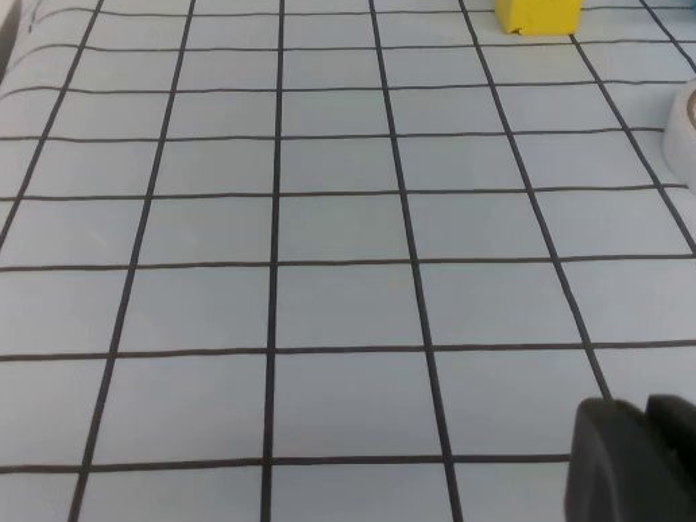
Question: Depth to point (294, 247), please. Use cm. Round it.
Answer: 30 centimeters

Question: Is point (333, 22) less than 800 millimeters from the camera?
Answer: yes

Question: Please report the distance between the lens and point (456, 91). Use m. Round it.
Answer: 0.38 meters

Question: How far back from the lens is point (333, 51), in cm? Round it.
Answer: 42 centimeters

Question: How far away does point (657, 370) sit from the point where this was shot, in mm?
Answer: 253 millimeters

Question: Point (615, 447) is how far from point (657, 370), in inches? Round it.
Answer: 7 inches

